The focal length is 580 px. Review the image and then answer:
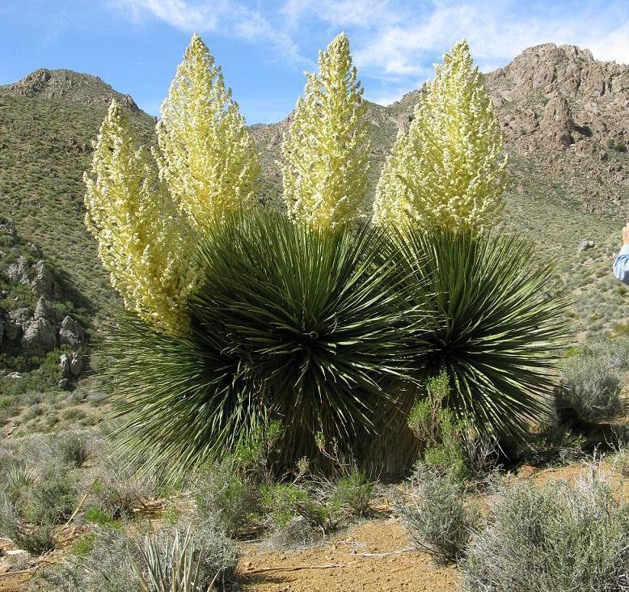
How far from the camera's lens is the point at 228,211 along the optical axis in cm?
525

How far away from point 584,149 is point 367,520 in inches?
2053

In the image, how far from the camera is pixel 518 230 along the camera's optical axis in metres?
30.2

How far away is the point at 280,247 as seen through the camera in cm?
482

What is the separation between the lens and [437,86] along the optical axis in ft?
17.9

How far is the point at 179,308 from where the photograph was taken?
4527mm

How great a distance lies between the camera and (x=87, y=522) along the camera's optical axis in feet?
14.8

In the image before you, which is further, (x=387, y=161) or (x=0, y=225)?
(x=0, y=225)

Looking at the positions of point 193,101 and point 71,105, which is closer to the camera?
point 193,101

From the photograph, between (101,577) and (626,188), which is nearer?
(101,577)

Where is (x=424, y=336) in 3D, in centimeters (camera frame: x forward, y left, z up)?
(497, -95, -35)

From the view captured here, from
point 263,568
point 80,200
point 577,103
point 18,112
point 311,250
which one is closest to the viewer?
point 263,568

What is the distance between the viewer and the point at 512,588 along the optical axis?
2340 millimetres

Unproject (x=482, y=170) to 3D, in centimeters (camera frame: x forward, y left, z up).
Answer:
(511, -149, 111)

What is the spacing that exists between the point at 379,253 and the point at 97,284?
19603mm

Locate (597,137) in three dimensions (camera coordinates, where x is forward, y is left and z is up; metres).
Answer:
(51.75, -25.37, 14.19)

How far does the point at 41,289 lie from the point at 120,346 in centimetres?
1713

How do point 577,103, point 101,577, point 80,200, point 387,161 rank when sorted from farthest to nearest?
point 577,103, point 80,200, point 387,161, point 101,577

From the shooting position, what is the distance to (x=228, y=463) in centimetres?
414

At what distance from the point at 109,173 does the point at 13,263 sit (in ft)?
61.8

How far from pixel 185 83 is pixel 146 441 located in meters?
3.14

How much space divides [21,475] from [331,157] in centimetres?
509

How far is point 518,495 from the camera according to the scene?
2672mm
